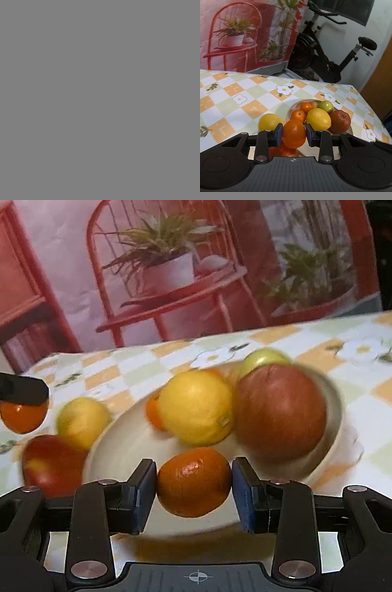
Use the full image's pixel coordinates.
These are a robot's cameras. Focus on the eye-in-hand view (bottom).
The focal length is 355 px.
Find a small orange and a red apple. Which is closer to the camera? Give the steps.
Small orange: pixel (193, 488), depth ≈ 12.8 cm
Red apple: pixel (52, 465), depth ≈ 24.1 cm
Compare the depths: 12.8 < 24.1
Answer: small orange
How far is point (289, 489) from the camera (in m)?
0.094
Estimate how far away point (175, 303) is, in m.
0.980
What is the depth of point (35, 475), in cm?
23.6
